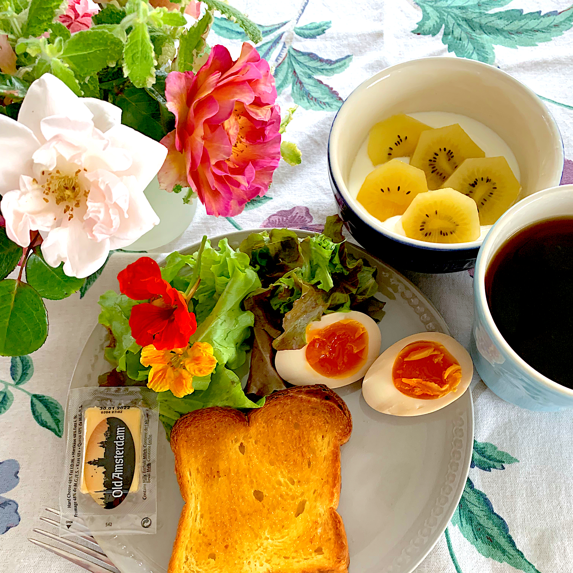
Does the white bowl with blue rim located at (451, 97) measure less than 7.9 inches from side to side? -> yes
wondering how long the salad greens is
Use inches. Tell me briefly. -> around 5.6 inches
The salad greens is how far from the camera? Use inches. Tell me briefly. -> Looks like 15.4 inches.
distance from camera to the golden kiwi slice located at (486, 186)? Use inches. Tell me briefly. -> I'd estimate 15.2 inches.
